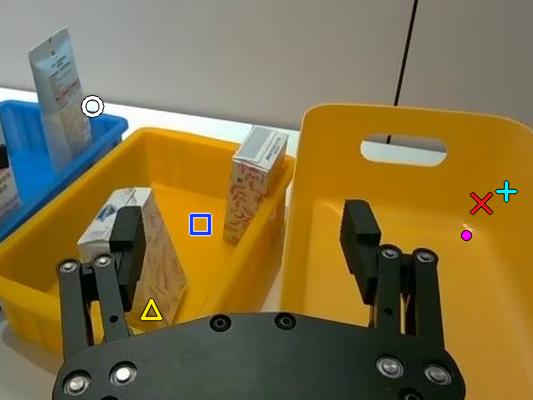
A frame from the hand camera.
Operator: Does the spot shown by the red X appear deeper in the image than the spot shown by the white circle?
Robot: no
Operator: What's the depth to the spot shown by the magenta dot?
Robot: 19.0 inches
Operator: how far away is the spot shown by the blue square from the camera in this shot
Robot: 18.7 inches
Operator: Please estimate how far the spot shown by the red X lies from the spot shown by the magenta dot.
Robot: 1.4 inches
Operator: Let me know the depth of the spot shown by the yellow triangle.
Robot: 13.3 inches
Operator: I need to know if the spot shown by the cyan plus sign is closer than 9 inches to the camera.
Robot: no
